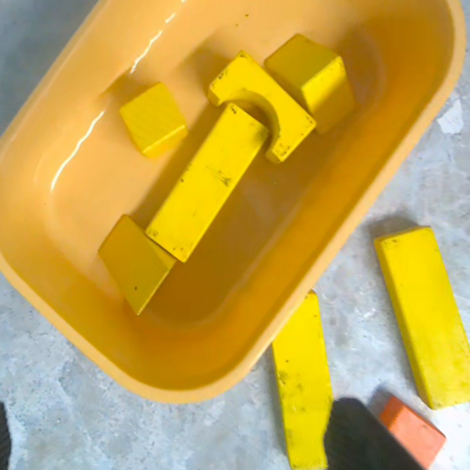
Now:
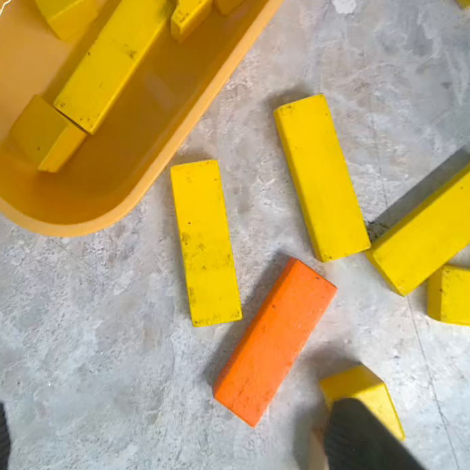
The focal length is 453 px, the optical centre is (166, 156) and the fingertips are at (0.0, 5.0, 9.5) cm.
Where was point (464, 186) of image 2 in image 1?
out of view
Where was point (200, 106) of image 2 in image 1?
[317, 270]
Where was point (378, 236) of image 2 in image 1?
out of view
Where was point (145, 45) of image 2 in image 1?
[239, 171]
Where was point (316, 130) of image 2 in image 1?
[424, 267]
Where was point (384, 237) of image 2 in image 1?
out of view
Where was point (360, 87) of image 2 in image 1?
[467, 214]
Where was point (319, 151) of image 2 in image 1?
[427, 290]
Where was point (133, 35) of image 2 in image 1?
[228, 161]
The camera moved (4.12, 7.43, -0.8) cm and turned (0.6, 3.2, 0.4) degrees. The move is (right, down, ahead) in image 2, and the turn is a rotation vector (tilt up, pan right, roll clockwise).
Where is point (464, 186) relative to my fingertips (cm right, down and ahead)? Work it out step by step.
In image 1: out of view, so can't triangulate
Depth by eye ≈ 26.3 cm
Right of the camera = (x − centre x) × depth ÷ focal length = (464 − 166) × 26.3 ÷ 453 = 17.3 cm
Down from the camera = (y − centre y) × depth ÷ focal length = (186 − 156) × 26.3 ÷ 453 = 1.7 cm
Offset = (right, down, depth) − fingertips = (17.3, 1.7, 26.3) − (0.0, 5.0, 9.5) = (17.3, -3.3, 16.8) cm
Would the fingertips close on that exact spot? no
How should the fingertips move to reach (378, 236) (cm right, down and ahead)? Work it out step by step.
In image 1: out of view, so can't triangulate
Depth by eye ≈ 27.6 cm
Right of the camera ≈ 12.9 cm
Down from the camera ≈ 4.6 cm
Offset = (right, down, depth) − fingertips = (12.9, 4.6, 27.6) − (0.0, 5.0, 9.5) = (12.9, -0.4, 18.1) cm
Would the fingertips close on that exact spot? no
